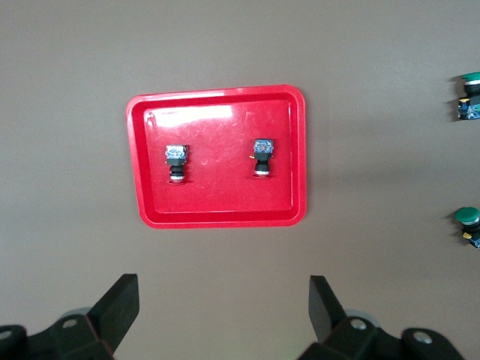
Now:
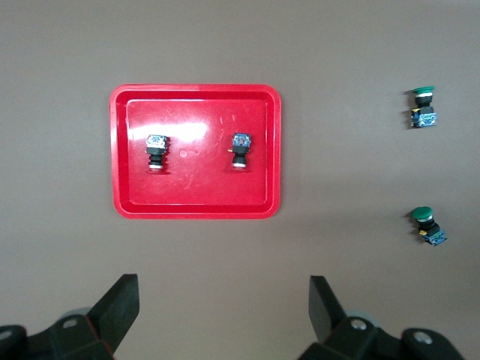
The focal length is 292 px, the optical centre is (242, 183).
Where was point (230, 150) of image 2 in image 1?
[252, 156]
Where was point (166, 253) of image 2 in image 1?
[194, 259]
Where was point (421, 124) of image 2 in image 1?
[470, 116]
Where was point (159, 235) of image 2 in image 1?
[186, 242]
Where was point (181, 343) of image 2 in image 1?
[214, 340]
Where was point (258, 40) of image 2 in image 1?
[277, 32]
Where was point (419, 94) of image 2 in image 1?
[470, 81]
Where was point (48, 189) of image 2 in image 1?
[78, 201]
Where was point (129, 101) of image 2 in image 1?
[145, 111]
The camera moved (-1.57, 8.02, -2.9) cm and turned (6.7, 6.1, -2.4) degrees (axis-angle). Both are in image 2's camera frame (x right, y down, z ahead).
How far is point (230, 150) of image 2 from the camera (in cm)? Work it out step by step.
Match in image 1: (252, 156)
Lens distortion: small
With the camera's turn undone = (252, 156) rotated by (-6.7, -6.1, 2.4) degrees = (221, 190)
Shift in y = 190 - 150 = 40 px
Pixels from centre = 190 - 183 = 7 px
Depth = (focal length × move down - pixels from centre × move ahead) / shift = (292 × 8.02 - 7 × (-2.9)) / 40 = (2341.84 - (-20.3)) / 40 = 2362.14 / 40 = 59.1 cm
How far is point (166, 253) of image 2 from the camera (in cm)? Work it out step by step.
Match in image 1: (194, 259)
Lens distortion: small
With the camera's turn undone = (194, 259) rotated by (-6.7, -6.1, 2.4) degrees = (155, 296)
Shift in y = 296 - 253 = 43 px
Pixels from centre = 296 - 183 = 113 px
Depth = (focal length × move down - pixels from centre × move ahead) / shift = (292 × 8.02 - 113 × (-2.9)) / 43 = (2341.84 - (-327.7)) / 43 = 2669.54 / 43 = 62.1 cm
